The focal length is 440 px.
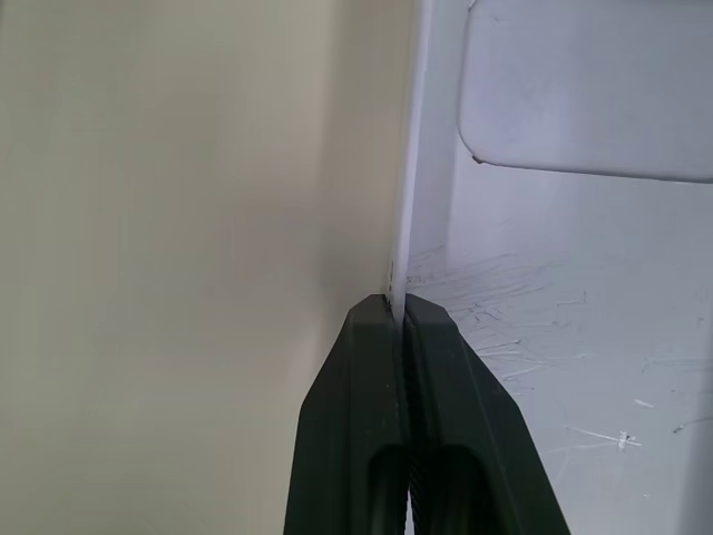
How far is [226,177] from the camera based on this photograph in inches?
4.14

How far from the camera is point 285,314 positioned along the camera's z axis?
0.352 feet

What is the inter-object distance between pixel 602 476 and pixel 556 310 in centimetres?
4.3

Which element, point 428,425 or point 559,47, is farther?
point 559,47

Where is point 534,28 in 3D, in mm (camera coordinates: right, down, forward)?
(43, -55, 101)

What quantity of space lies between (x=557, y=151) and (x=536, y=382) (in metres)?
0.06

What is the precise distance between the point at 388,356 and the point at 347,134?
5.9 centimetres

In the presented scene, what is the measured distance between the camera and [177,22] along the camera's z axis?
4.05 inches

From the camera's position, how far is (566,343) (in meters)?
0.10

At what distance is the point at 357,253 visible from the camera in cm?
10.8

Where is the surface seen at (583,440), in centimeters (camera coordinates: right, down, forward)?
(5.7, 4.2, 10.6)

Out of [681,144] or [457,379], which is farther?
[681,144]

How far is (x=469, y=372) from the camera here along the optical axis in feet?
0.22

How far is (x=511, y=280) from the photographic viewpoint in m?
0.10

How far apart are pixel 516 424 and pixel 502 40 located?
8.4 cm

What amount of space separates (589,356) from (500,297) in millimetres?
26

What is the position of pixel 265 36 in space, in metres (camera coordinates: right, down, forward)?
(-0.020, -0.055, 0.103)

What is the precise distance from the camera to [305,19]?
10.3 centimetres

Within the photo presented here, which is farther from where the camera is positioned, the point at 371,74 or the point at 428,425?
the point at 371,74

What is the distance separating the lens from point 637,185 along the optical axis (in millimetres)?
105

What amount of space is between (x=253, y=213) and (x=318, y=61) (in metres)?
0.04
